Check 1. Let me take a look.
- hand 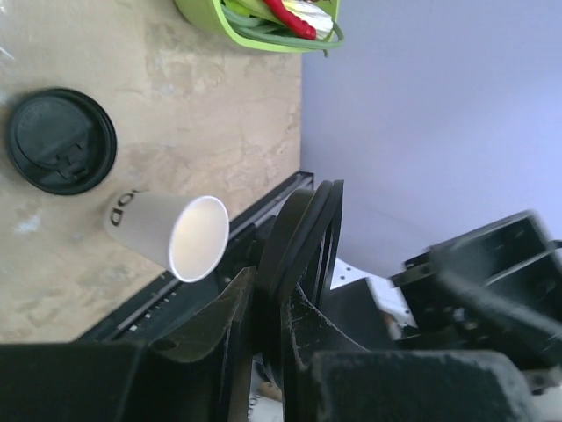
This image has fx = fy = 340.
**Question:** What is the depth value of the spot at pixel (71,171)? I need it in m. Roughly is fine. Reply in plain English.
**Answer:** Depth: 0.31m.

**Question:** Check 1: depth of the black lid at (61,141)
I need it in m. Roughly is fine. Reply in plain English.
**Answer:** Depth: 0.30m.

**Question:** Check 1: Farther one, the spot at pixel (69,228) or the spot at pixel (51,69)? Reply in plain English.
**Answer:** The spot at pixel (69,228) is more distant.

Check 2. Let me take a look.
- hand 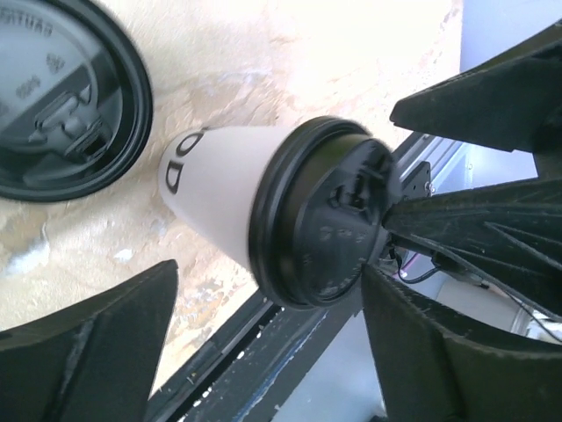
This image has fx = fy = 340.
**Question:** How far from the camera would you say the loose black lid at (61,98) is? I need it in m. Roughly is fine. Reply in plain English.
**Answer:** That's 0.16m.

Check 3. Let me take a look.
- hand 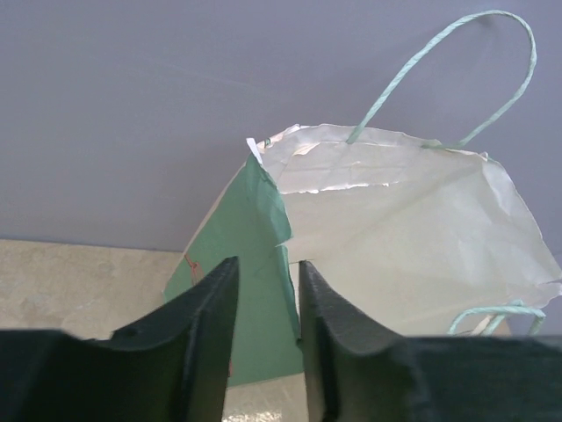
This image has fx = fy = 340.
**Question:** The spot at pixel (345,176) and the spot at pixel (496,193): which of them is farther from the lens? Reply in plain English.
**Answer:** The spot at pixel (496,193), by depth.

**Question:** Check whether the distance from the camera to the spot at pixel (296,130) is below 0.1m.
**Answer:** Nope

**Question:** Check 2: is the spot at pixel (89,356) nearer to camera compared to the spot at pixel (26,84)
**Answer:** Yep

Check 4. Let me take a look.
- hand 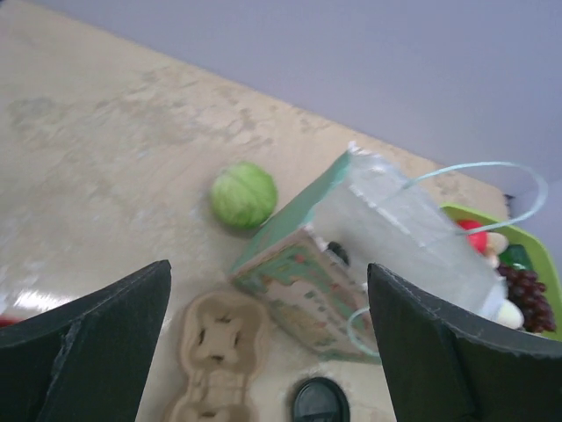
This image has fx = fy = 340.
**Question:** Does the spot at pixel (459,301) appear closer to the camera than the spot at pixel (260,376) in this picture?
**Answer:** Yep

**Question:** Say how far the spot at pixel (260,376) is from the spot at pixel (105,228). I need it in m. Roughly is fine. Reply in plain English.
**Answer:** Around 0.29m, point to point.

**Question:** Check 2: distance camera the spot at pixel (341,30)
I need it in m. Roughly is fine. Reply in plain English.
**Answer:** Looks like 0.29m.

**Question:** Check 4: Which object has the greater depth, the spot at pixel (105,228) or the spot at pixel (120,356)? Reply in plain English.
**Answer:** The farther one is the spot at pixel (105,228).

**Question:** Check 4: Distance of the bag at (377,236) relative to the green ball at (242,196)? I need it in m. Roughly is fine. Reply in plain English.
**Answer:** 0.19m or so.

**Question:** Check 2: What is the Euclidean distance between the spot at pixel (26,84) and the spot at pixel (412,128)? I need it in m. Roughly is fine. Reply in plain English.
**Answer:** It comes to 0.18m.

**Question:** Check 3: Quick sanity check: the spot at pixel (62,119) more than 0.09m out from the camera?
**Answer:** Yep

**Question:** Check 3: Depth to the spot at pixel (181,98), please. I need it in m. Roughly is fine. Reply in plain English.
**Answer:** I'd say 0.22m.

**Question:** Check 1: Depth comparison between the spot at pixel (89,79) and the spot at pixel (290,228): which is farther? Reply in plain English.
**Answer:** I think the spot at pixel (89,79).

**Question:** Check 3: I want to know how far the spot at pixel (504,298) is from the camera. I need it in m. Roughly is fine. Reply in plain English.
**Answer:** Maybe 0.27m.

